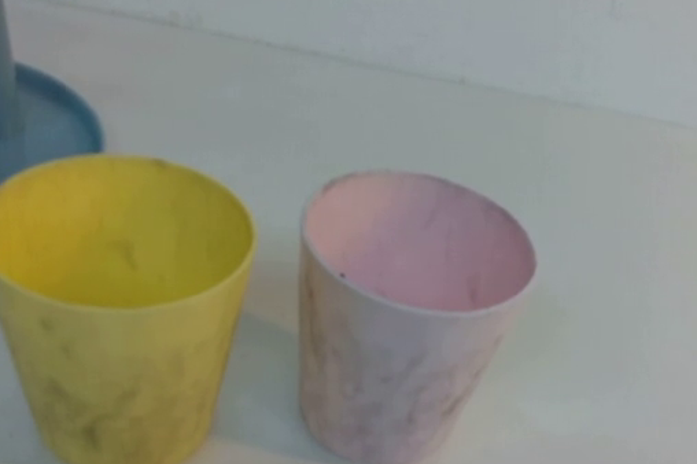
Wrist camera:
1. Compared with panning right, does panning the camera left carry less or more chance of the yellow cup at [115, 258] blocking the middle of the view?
more
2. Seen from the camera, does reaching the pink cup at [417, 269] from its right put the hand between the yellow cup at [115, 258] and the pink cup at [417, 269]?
no
